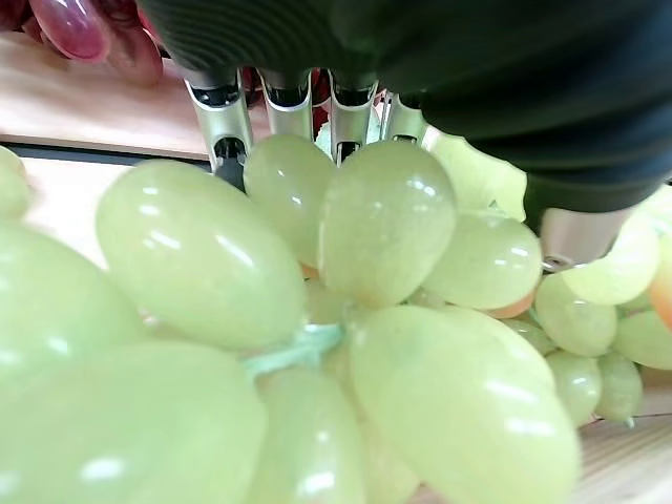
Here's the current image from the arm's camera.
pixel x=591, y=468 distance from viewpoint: 0.15 m
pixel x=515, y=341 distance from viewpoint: 0.09 m
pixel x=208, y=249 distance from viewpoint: 0.07 m
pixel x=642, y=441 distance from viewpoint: 0.16 m
